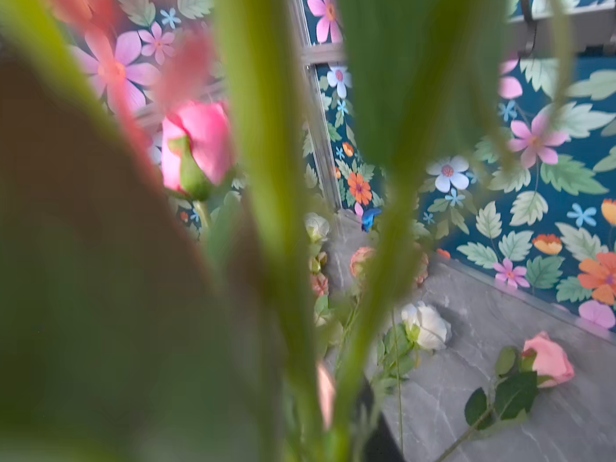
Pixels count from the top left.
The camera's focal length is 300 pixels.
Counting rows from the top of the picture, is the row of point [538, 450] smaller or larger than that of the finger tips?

larger

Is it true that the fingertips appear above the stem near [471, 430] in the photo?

yes

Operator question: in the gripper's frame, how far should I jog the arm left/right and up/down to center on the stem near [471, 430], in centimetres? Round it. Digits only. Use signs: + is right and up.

[19, -31]

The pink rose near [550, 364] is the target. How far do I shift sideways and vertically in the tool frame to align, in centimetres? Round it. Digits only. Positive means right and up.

[30, -26]

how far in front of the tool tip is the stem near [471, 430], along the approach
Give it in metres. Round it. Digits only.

0.15

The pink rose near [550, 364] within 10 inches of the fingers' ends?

no

